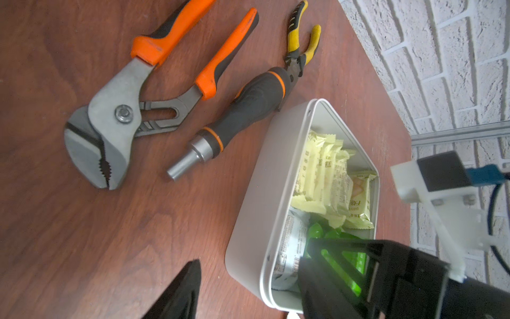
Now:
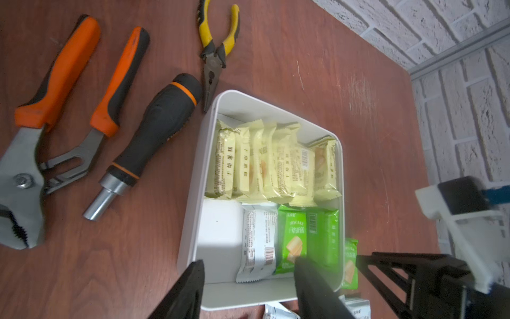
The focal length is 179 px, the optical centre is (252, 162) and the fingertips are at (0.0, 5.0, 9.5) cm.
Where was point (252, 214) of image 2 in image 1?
[291, 219]
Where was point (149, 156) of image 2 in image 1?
[236, 133]
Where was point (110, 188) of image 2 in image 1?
[199, 151]
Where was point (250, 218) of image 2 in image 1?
[289, 222]
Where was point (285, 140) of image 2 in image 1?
[341, 162]
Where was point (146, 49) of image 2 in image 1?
[252, 31]
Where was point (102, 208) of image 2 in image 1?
[185, 170]
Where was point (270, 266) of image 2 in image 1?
[292, 279]
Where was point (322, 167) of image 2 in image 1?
[358, 197]
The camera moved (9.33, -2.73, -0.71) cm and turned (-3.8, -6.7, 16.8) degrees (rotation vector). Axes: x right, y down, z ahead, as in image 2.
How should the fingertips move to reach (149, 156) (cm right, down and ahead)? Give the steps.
Same point in image 1: (236, 133)
Lens distortion: small
With the camera's turn undone = (236, 133) rotated by (3.8, 6.7, -16.8) degrees = (247, 124)
Disparity in x = 247 - 149 = 98 px
Pixels from centre = 247 - 252 = -5 px
Depth = (focal length * move right - pixels from centre * move ahead) / disparity = (179 * 9.33 - (-5) * (-0.71)) / 98 = (1670.07 - 3.55) / 98 = 1666.52 / 98 = 17.0 cm
Right of the camera = (x - centre x) * depth / focal length = (149 - 252) * 17.0 / 179 = -9.8 cm
Down from the camera = (y - centre y) * depth / focal length = (156 - 162) * 17.0 / 179 = -0.6 cm
From the fingertips = (right, down, depth) - fingertips = (-9.8, -0.6, 17.0) - (0.0, 5.0, 9.5) = (-9.8, -5.6, 7.5) cm
If I closed now, would that point be between the fingertips? no
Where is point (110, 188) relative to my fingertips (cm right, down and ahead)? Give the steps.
Same point in image 1: (199, 151)
Lens distortion: small
With the camera's turn undone = (199, 151) rotated by (3.8, 6.7, -16.8) degrees = (218, 152)
Disparity in x = 218 - 110 = 108 px
Pixels from centre = 218 - 252 = -34 px
Depth = (focal length * move right - pixels from centre * move ahead) / disparity = (179 * 9.33 - (-34) * (-0.71)) / 108 = (1670.07 - 24.14) / 108 = 1645.93 / 108 = 15.2 cm
Right of the camera = (x - centre x) * depth / focal length = (110 - 252) * 15.2 / 179 = -12.1 cm
Down from the camera = (y - centre y) * depth / focal length = (188 - 162) * 15.2 / 179 = 2.2 cm
From the fingertips = (right, down, depth) - fingertips = (-12.1, 2.2, 15.2) - (0.0, 5.0, 9.5) = (-12.1, -2.8, 5.7) cm
If I closed now, would that point be between the fingertips? no
